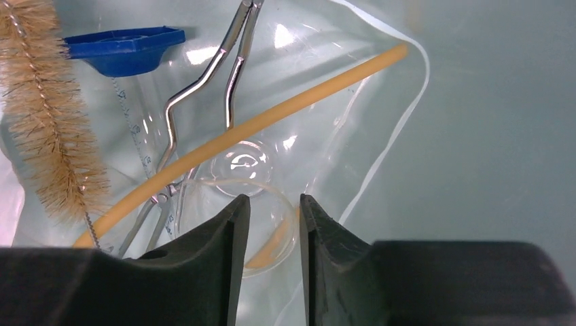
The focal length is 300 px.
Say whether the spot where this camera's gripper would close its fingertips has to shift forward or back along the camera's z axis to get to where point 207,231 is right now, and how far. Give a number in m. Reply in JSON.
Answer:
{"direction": "back", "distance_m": 0.056}

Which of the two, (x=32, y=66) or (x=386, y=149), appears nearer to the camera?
(x=32, y=66)

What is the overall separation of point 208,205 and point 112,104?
85 mm

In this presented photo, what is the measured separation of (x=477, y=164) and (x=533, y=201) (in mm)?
71

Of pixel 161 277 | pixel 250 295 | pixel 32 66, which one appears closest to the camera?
pixel 161 277

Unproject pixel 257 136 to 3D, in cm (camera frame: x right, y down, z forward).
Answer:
(-2.0, -1.8, 18.6)

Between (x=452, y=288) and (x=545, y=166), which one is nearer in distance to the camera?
(x=452, y=288)

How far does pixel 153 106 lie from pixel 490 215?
0.893 feet

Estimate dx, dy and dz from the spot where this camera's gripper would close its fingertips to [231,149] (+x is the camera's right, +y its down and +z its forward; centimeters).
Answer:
(-2.9, -2.8, 3.8)

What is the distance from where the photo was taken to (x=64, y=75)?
4.54 inches

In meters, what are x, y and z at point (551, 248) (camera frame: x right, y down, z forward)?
(0.241, 0.076, 0.267)

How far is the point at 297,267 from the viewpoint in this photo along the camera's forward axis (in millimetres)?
239

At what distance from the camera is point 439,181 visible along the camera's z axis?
0.750ft

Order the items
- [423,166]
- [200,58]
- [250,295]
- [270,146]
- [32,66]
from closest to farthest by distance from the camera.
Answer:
[32,66] → [200,58] → [270,146] → [423,166] → [250,295]

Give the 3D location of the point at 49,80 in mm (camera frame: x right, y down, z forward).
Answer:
(-92, -33, 112)

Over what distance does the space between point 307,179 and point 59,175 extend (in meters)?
0.137

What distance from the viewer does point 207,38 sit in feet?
0.524

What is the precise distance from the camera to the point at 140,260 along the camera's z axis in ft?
0.224

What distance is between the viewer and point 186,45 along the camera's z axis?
16.0 cm

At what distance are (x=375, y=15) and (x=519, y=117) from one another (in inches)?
5.91

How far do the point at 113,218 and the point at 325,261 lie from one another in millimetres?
112

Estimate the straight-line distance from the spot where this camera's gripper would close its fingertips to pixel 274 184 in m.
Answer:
0.053

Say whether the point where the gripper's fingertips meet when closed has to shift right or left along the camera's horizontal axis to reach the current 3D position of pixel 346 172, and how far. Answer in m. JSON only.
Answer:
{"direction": "right", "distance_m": 0.047}

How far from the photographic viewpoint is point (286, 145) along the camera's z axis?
19.2cm

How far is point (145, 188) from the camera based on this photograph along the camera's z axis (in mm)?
137

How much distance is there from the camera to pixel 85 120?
0.124 metres
